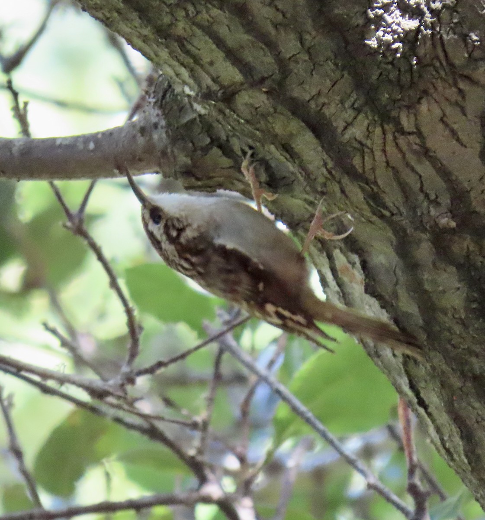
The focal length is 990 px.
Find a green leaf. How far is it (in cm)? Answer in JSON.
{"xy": [338, 392], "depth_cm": 39.4}
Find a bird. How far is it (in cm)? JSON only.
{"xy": [251, 264], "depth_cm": 35.9}
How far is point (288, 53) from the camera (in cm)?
27.2
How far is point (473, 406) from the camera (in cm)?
30.3
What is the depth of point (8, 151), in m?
0.338
